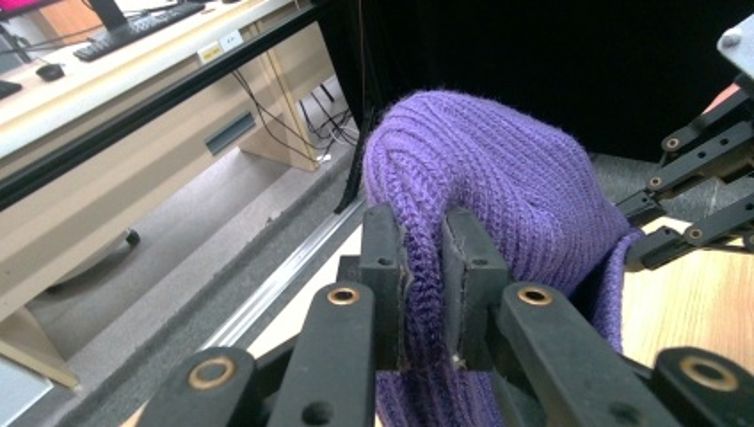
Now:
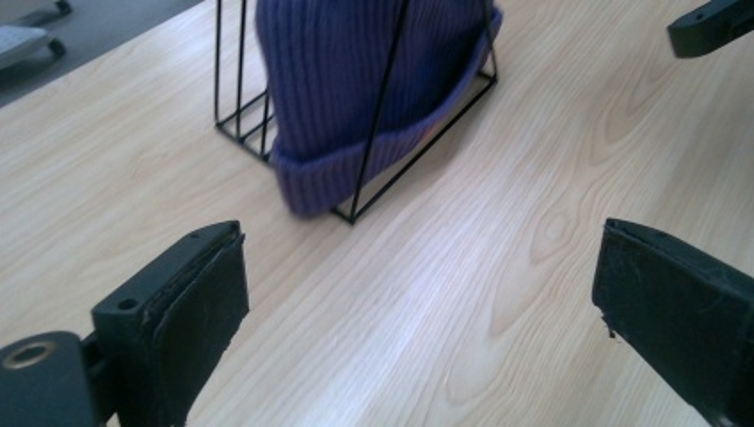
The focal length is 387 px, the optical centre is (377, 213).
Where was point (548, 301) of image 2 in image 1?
out of view
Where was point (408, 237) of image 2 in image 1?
out of view
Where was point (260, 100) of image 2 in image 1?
out of view
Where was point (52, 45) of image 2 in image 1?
[128, 238]
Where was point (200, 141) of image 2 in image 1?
out of view
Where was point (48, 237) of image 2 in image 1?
out of view
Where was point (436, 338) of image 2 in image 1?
out of view
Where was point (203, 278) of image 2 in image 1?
on the gripper
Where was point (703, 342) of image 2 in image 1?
on the gripper
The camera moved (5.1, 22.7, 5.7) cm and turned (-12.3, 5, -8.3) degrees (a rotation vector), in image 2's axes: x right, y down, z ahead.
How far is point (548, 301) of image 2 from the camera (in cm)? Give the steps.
Same point in image 1: out of view, so can't triangulate
Depth ≈ 22.5 cm
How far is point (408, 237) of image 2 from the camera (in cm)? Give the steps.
Same point in image 1: out of view, so can't triangulate
Depth ≈ 25.7 cm
